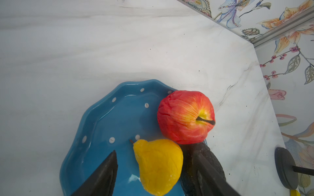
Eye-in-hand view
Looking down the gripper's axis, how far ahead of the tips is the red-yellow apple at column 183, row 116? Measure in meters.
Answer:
It's 0.032 m.
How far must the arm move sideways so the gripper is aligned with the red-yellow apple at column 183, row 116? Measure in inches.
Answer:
It comes to 1.2 in right.
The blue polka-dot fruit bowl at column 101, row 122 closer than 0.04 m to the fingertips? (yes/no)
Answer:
no
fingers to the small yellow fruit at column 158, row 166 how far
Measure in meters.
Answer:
Distance is 0.018 m.
